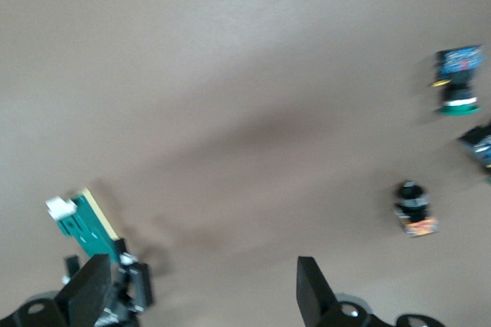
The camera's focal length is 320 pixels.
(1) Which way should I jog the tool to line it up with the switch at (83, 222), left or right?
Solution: left
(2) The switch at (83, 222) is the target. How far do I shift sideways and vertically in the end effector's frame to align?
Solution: left: 7.7 in; down: 3.3 in
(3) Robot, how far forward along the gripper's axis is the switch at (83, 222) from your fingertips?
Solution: approx. 11.4 in
